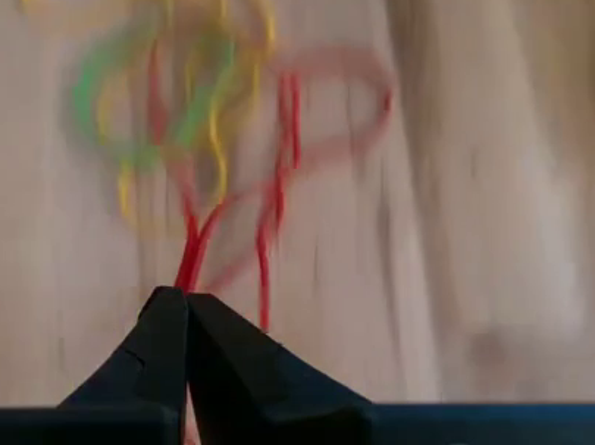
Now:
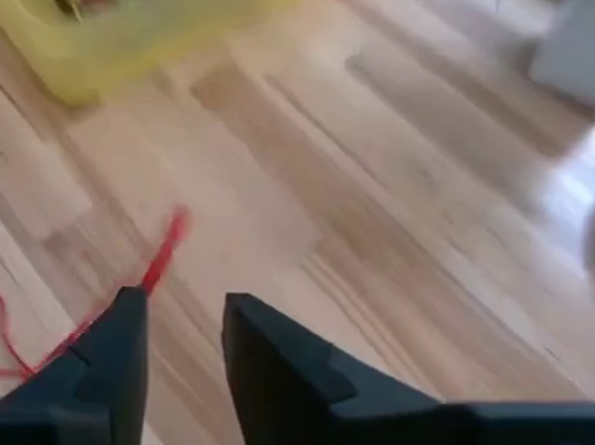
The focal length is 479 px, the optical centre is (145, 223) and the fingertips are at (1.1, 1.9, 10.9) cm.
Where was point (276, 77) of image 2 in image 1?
out of view
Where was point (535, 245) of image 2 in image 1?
out of view
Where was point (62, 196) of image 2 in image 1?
[536, 282]
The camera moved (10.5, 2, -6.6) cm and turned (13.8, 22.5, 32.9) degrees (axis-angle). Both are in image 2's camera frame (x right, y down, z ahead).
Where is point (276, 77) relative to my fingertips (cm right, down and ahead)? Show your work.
Same point in image 1: out of view, so can't triangulate
Depth by eye ≈ 28.6 cm
Right of the camera = (x − centre x) × depth ÷ focal length = (276 − 145) × 28.6 ÷ 479 = 7.8 cm
Down from the camera = (y − centre y) × depth ÷ focal length = (77 − 223) × 28.6 ÷ 479 = -8.7 cm
Offset = (right, down, depth) − fingertips = (7.8, -8.7, 28.6) − (1.1, 1.9, 10.9) = (6.7, -10.6, 17.7) cm
Between the fingers? no
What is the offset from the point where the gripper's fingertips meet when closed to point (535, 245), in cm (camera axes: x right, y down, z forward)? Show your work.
Same point in image 1: out of view, so can't triangulate
Depth by eye ≈ 23.8 cm
Right of the camera ≈ 19.7 cm
Down from the camera ≈ 1.2 cm
Offset = (right, down, depth) − fingertips = (19.7, 1.2, 23.8) − (1.1, 1.9, 10.9) = (18.6, -0.7, 12.9) cm
Between the fingers? no
